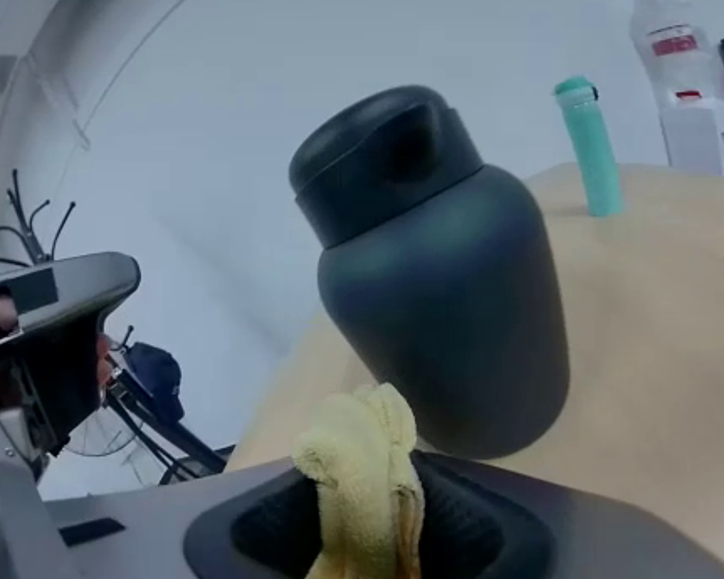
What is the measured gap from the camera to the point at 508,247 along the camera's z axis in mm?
95

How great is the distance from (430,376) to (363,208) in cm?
8.3

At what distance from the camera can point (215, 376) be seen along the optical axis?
54.88 inches

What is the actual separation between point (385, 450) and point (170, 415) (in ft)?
3.113

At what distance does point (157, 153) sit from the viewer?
0.905 metres

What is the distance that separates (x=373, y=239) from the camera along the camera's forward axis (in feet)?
0.350

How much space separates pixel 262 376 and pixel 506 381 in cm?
147.1

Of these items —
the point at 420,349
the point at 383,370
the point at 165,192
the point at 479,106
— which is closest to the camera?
the point at 420,349

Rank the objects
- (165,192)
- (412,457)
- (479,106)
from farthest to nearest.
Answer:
(165,192), (479,106), (412,457)

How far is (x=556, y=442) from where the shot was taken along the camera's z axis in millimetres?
127

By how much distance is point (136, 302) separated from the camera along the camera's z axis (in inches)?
48.06

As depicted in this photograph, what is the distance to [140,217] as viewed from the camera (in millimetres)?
1023

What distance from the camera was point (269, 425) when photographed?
36.0 cm

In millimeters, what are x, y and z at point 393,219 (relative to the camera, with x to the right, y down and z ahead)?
(13, -29, 103)

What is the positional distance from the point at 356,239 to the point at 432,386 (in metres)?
0.080

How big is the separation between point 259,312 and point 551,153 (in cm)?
139.4

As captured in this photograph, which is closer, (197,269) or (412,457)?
(412,457)

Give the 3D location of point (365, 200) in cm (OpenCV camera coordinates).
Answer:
(0.1, -3.6, 10.3)

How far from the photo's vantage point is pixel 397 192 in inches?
3.90

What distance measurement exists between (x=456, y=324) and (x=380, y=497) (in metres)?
0.073

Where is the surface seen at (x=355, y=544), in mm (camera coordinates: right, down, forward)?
(-3, 92, 66)

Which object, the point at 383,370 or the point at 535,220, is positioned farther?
the point at 383,370

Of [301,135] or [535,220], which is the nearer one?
[535,220]
